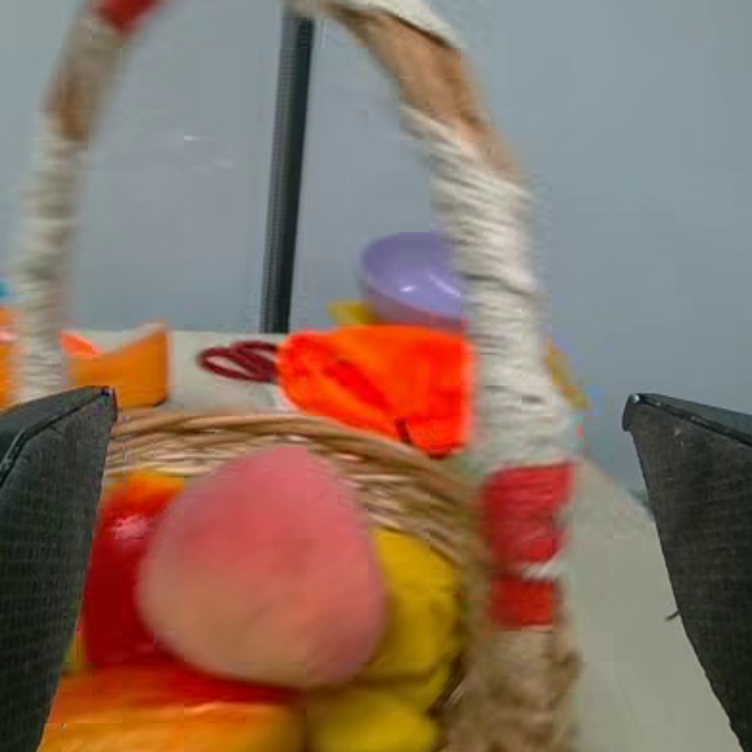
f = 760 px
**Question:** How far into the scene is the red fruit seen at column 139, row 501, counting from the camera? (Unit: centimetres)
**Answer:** 25.9 centimetres, roughly.

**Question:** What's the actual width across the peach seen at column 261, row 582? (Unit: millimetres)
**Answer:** roughly 68 millimetres

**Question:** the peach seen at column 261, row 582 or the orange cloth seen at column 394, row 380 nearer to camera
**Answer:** The peach is in front.

